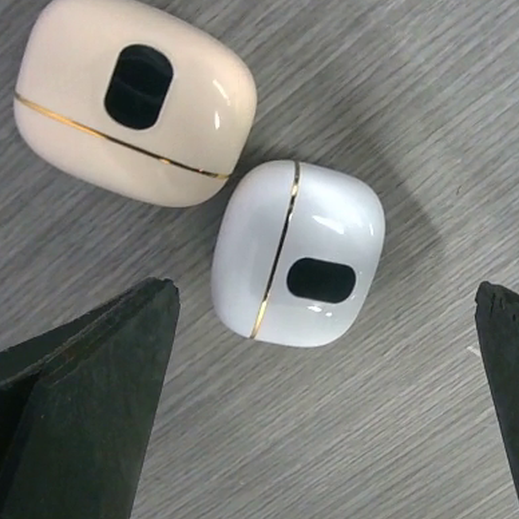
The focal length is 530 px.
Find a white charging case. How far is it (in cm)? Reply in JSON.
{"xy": [135, 102], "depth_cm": 11.9}
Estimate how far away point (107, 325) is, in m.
0.105
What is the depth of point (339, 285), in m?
0.144
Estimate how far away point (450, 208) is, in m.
0.166
